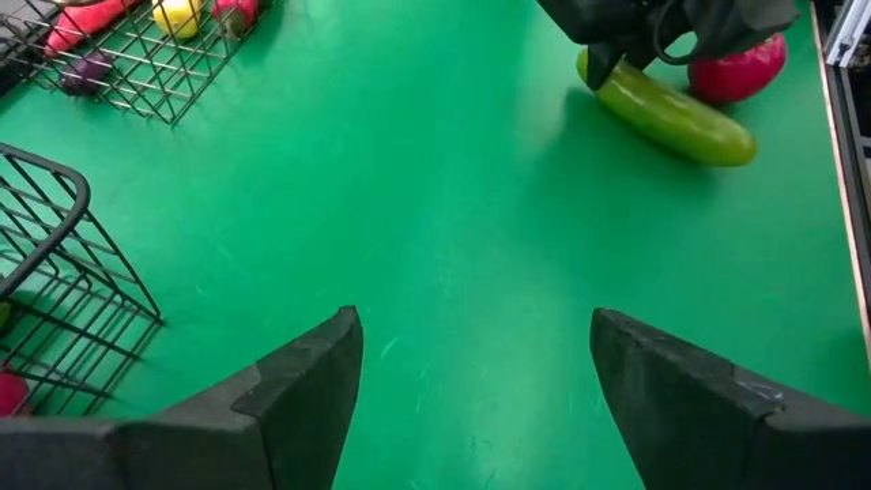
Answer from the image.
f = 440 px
- the green fruit seen at (663, 113) width: 4.2 cm
- camera range to the green fruit seen at (663, 113): 35.0 cm
- the green fruit seen at (663, 113) real-world length: 12.7 cm
